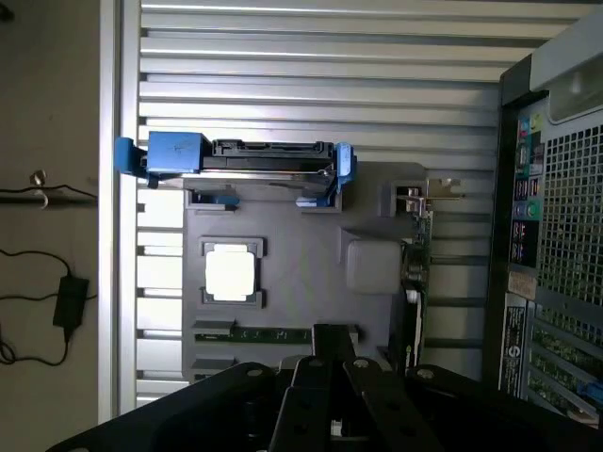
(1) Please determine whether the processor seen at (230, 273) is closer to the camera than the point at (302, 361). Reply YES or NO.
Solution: NO.
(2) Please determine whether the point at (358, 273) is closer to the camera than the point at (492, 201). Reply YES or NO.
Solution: YES.
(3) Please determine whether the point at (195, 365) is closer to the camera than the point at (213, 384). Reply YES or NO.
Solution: NO.
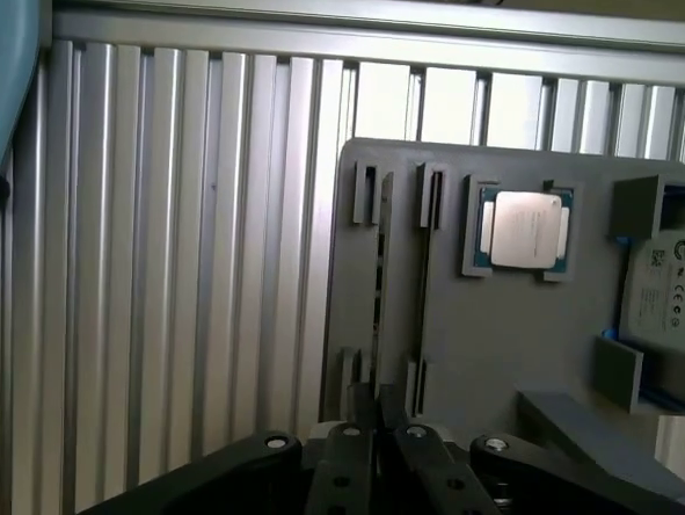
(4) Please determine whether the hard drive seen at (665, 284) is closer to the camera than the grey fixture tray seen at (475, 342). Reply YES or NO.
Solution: YES.
